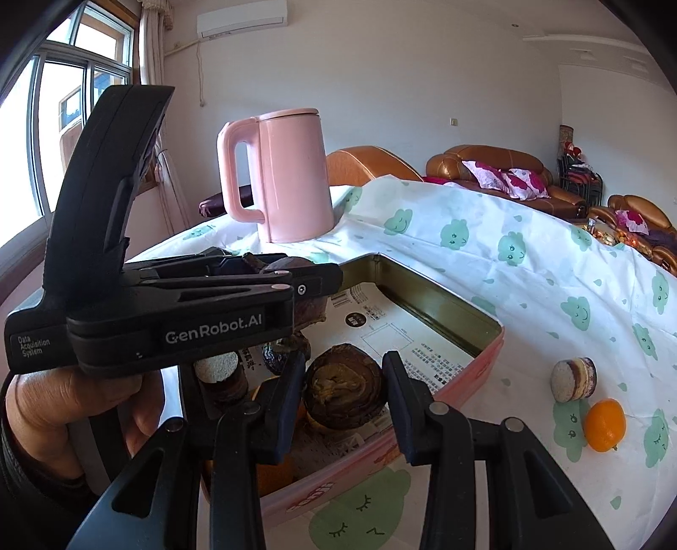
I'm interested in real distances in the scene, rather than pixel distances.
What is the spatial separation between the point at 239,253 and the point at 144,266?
0.282 m

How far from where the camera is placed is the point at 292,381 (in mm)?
92

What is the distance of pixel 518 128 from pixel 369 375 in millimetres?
3926

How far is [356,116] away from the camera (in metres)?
2.016

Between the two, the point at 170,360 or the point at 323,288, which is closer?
the point at 170,360

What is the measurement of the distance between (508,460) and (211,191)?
8.118 ft

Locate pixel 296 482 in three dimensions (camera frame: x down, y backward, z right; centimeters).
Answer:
(8.0, -8.6, -1.9)

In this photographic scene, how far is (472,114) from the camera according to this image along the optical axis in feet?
7.202

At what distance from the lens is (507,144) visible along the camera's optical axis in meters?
2.451

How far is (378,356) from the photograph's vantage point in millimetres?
199

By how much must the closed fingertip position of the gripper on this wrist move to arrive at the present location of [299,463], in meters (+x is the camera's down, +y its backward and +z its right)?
(0.067, -0.001, -0.027)

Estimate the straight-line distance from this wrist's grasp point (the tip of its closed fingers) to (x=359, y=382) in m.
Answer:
0.030

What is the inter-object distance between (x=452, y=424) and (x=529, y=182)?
10.314 ft

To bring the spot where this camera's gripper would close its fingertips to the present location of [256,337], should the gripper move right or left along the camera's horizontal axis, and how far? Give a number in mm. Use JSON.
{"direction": "left", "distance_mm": 30}

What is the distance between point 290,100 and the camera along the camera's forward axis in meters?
1.792

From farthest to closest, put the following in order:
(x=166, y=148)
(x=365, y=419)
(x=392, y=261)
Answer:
(x=166, y=148) → (x=392, y=261) → (x=365, y=419)

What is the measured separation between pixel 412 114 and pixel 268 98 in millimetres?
1407

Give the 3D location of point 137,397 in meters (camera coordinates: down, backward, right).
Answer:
(0.049, -0.085, -0.095)

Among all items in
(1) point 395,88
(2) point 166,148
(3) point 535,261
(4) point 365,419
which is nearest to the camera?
(4) point 365,419

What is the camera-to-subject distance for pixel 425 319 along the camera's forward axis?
22.7 cm

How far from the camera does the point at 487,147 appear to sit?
227.6 centimetres

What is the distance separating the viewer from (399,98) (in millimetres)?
1987

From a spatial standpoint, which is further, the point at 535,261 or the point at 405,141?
the point at 405,141

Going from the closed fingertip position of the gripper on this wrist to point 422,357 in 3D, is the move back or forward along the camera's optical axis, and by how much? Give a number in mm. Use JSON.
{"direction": "forward", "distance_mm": 63}

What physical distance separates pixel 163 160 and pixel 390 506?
7.336 feet

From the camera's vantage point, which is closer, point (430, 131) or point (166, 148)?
point (166, 148)

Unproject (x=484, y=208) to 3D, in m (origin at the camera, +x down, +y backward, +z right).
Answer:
(-0.132, -0.351, 0.226)
